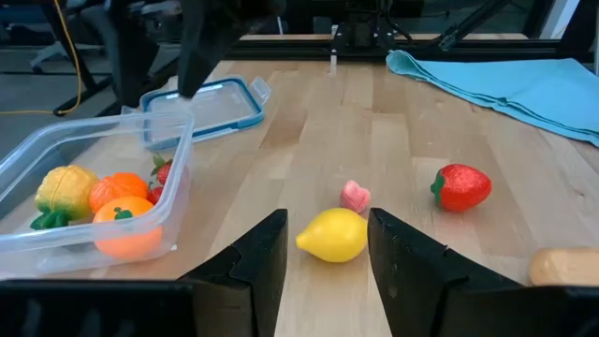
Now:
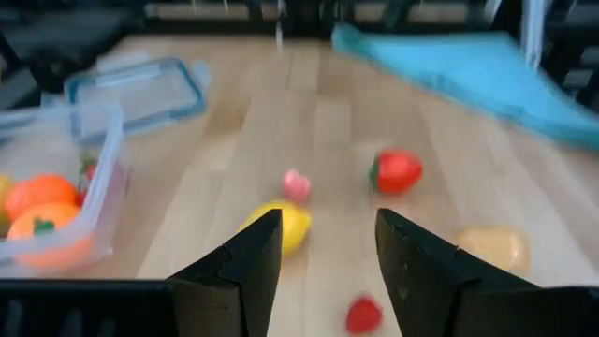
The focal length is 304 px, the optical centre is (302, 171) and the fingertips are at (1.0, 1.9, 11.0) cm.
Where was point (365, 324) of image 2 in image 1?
out of view
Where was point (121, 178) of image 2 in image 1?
[187, 180]
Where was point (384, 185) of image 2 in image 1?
[447, 200]
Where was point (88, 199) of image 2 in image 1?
[163, 194]
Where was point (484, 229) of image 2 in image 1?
[573, 252]
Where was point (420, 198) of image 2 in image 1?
[489, 216]
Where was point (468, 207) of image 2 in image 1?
[543, 228]
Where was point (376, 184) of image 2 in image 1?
[439, 199]
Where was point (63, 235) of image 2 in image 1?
[139, 225]
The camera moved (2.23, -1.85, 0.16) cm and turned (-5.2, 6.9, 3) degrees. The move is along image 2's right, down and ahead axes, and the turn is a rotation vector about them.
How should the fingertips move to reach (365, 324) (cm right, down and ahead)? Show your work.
In image 1: out of view, so can't triangulate
Estimated depth ~ 20.8 cm
Right of the camera = (x - centre x) * depth / focal length = (365 - 302) * 20.8 / 304 = 4.3 cm
Down from the camera = (y - centre y) * depth / focal length = (324 - 171) * 20.8 / 304 = 10.5 cm
Offset = (right, down, depth) - fingertips = (4.3, 10.5, 20.8) - (1.0, 1.9, 11.0) = (3.3, 8.6, 9.8) cm
Between the fingers? no
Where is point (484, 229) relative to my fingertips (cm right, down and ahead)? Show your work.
In image 1: (573, 252)
Lens distortion: small
With the camera's turn undone = (573, 252) rotated by (5.2, -6.9, -3) degrees = (512, 205)
Parallax in x = 512 - 484 = 28 px
Pixels from centre = 512 - 302 = 210 px
Depth = (focal length * move right - pixels from centre * move ahead) / parallax = (304 * 2.23 - 210 * 0.16) / 28 = (677.92 - 33.6) / 28 = 644.32 / 28 = 23.0 cm
Right of the camera = (x - centre x) * depth / focal length = (484 - 302) * 23.0 / 304 = 13.8 cm
Down from the camera = (y - centre y) * depth / focal length = (229 - 171) * 23.0 / 304 = 4.4 cm
Offset = (right, down, depth) - fingertips = (13.8, 4.4, 23.0) - (1.0, 1.9, 11.0) = (12.8, 2.5, 12.0) cm
Between the fingers? no
